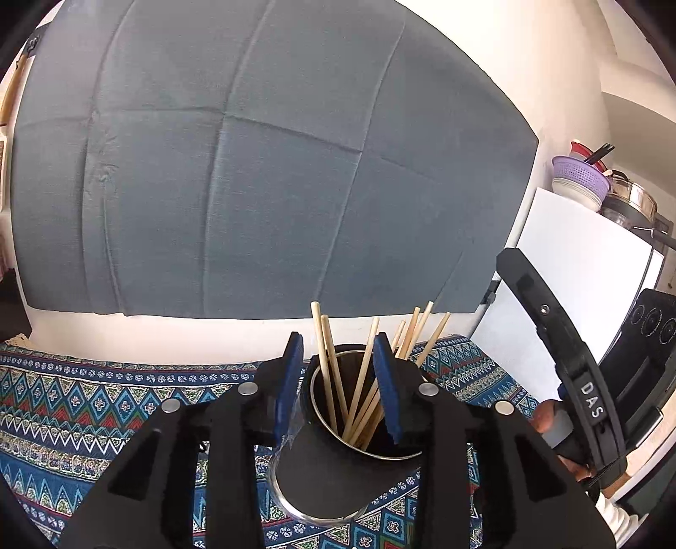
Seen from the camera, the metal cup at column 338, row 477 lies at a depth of 0.13 m.
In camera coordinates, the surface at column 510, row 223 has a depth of 0.65 m.
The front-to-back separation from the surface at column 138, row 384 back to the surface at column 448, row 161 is 0.21 m.
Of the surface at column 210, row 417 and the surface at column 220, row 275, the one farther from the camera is the surface at column 220, row 275.
